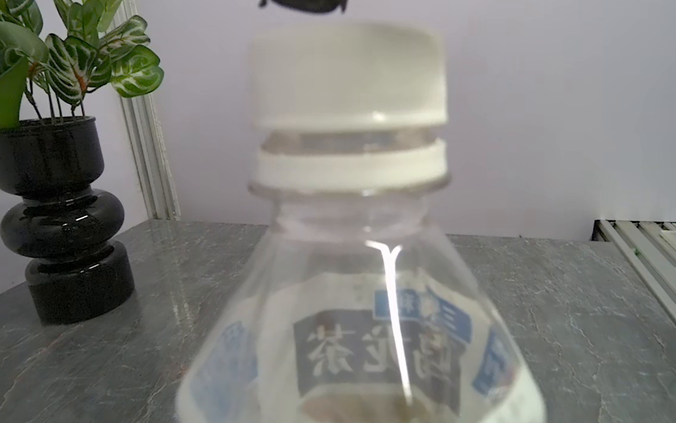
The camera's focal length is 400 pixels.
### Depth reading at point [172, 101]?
It's about 26.8 inches away.

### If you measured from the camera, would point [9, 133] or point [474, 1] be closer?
I'd say point [9, 133].

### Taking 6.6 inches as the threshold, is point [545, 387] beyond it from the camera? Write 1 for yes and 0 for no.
1

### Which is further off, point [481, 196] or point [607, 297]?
Point [481, 196] is deeper.

